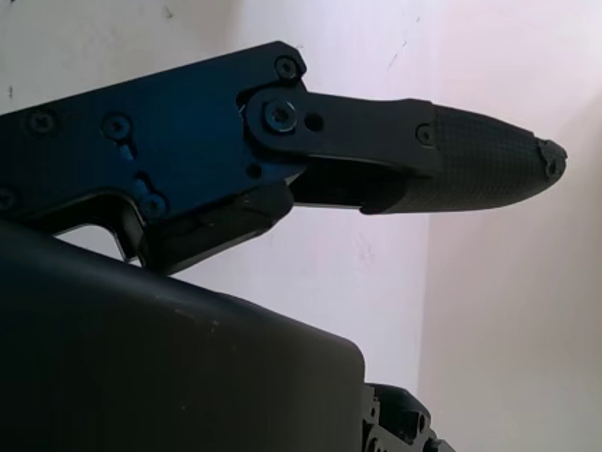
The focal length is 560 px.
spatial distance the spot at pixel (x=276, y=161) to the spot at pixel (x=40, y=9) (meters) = 0.133
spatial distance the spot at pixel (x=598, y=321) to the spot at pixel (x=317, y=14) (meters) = 0.472
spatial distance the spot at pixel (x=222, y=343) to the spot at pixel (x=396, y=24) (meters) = 0.512
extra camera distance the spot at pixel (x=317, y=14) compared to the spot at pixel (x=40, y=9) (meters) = 0.190
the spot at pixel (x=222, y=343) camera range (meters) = 0.072
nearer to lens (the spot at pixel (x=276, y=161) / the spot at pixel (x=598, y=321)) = spot at pixel (x=276, y=161)
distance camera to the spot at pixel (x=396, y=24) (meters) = 0.528
